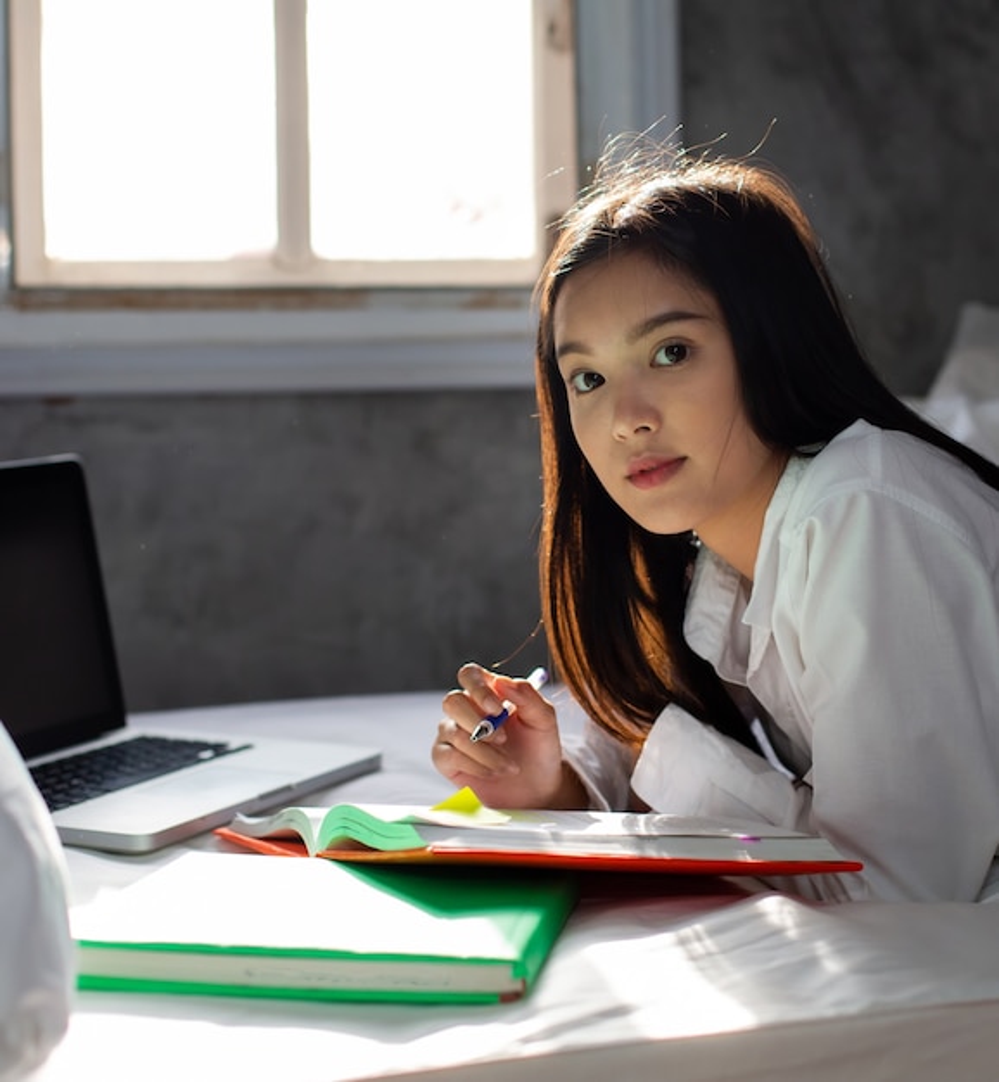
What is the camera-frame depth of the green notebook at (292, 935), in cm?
78.4
